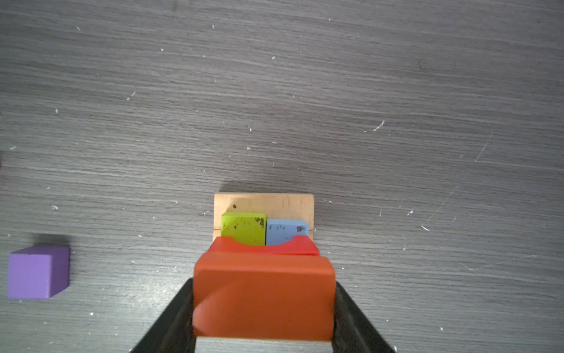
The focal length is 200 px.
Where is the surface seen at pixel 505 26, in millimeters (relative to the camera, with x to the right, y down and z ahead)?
(194, -117, 164)

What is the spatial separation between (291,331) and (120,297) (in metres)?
0.15

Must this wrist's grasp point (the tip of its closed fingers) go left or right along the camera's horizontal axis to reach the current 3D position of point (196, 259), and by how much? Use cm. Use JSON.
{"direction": "left", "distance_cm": 6.0}

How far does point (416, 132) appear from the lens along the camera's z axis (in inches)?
6.41

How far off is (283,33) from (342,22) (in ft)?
0.16

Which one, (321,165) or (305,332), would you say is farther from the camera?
(321,165)

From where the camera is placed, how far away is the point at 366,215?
6.40 inches

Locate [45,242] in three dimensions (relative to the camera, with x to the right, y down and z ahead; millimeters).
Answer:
(-181, 49, 157)

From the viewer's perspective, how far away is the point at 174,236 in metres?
0.16

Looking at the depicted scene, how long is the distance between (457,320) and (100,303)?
294 mm

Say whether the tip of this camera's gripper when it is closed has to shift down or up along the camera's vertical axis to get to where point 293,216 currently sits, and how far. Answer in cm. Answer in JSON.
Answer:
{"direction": "up", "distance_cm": 2.4}

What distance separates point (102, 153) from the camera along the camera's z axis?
6.19 inches

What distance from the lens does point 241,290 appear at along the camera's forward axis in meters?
0.08

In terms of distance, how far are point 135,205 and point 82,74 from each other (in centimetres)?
10.6

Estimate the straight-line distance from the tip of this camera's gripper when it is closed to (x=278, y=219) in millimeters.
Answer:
53

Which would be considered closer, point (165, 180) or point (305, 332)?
point (305, 332)

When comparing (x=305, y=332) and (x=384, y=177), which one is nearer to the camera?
(x=305, y=332)

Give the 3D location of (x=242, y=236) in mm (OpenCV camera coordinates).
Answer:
(-19, 37, 130)

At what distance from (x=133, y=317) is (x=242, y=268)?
0.14 metres

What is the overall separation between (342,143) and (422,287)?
131mm

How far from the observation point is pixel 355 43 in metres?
0.16

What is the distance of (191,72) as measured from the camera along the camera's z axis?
158mm

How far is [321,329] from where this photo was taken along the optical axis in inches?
3.17

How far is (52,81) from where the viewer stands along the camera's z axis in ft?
0.51

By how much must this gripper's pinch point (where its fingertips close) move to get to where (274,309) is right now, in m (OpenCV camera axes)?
(0.002, 0.000, -0.013)
